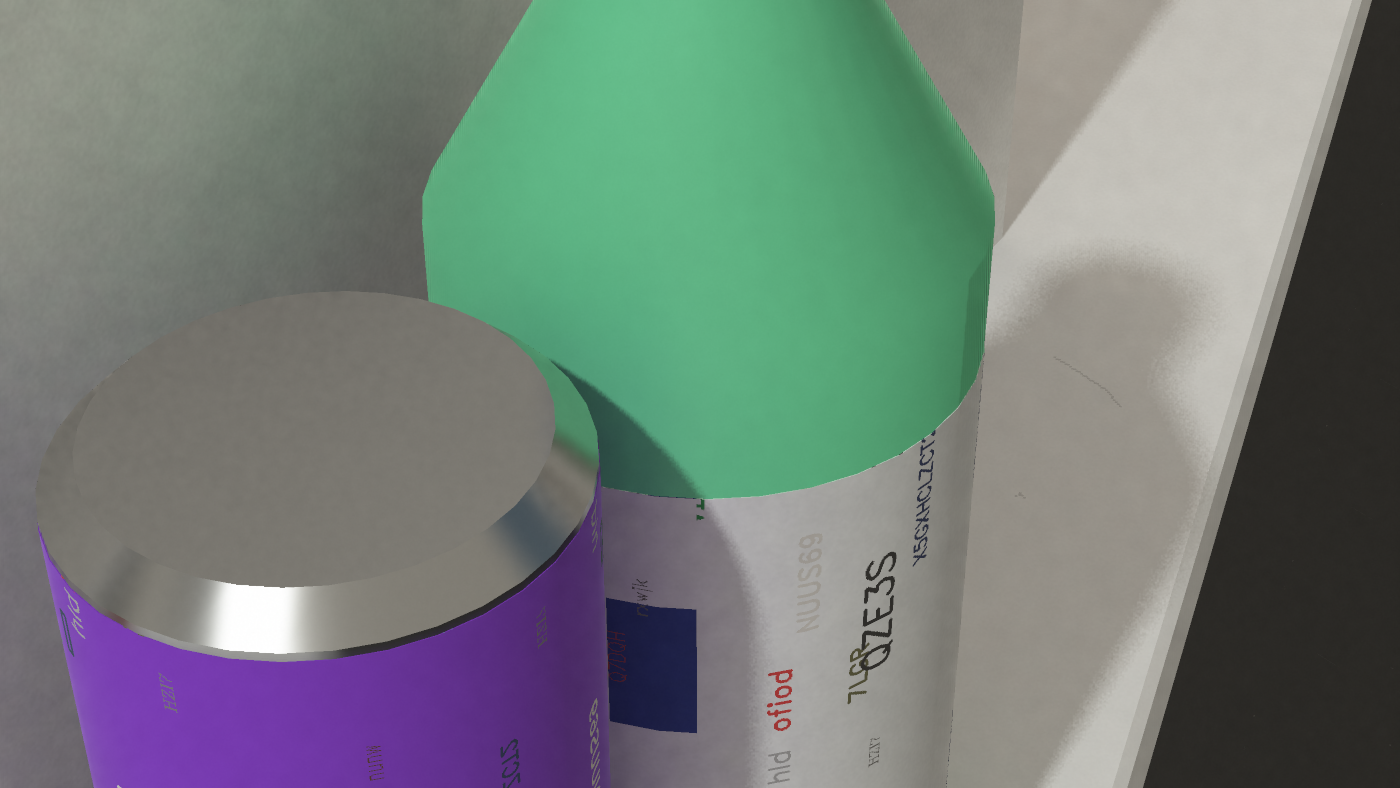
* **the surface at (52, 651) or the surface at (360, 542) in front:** surface at (360, 542)
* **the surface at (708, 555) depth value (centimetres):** 26.9
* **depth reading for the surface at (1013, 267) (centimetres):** 48.8
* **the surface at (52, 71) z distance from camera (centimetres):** 25.4
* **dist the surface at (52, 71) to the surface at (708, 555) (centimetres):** 8.7
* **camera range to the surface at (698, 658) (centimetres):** 27.8
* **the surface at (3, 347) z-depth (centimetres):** 26.2
